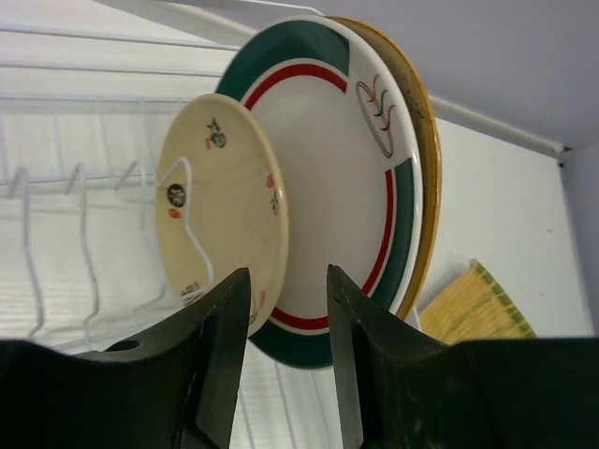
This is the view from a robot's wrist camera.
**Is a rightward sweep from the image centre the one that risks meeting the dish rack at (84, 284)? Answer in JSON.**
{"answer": "no"}

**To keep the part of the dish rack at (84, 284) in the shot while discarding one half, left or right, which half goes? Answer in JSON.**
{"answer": "right"}

